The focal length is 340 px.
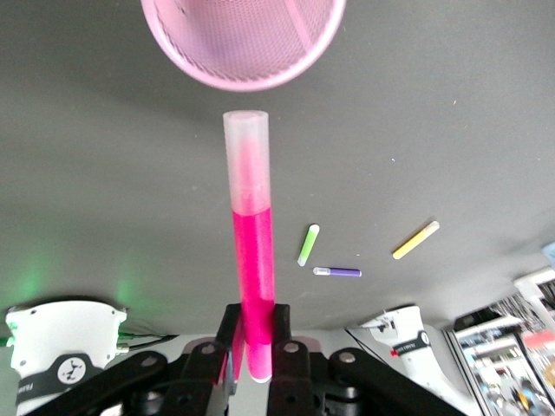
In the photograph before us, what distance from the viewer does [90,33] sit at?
0.232m

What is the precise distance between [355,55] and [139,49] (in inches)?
6.90

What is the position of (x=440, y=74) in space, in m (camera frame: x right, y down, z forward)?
(0.157, -0.134, 0.327)

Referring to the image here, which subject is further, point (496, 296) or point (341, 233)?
point (496, 296)

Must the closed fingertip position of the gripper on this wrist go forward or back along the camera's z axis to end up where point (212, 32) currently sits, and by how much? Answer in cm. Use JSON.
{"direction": "forward", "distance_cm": 2.9}

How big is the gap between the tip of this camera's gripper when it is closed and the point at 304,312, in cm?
82.4

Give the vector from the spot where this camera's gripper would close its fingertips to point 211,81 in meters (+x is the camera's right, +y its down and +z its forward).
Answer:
(-0.026, -0.130, 0.010)

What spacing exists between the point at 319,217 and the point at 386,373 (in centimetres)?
41.6

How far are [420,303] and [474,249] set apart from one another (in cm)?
43.6

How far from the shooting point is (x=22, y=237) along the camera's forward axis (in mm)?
406

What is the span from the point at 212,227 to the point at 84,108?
0.767 ft

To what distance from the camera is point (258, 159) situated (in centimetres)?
11.3

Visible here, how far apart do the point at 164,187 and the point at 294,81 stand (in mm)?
190

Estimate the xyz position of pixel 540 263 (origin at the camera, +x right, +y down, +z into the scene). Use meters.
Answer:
(0.819, 0.161, 1.047)

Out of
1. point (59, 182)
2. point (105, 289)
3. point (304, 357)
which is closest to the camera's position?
point (304, 357)

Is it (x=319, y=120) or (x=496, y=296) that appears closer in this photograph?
(x=319, y=120)

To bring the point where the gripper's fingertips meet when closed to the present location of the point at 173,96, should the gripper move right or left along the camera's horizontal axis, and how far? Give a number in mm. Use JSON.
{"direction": "left", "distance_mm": 81}

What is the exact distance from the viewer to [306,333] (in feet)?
3.783

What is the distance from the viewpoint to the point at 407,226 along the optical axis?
0.607 meters

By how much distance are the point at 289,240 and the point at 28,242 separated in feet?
1.176

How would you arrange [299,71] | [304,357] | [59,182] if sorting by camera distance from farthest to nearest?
[59,182], [299,71], [304,357]

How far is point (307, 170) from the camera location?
41.0 cm

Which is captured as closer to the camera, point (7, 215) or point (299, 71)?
point (299, 71)

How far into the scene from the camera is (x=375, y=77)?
0.314 meters

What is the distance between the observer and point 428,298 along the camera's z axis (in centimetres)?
112.9

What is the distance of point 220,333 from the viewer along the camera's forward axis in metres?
0.134

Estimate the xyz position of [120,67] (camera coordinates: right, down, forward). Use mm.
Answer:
(-122, -111, 256)
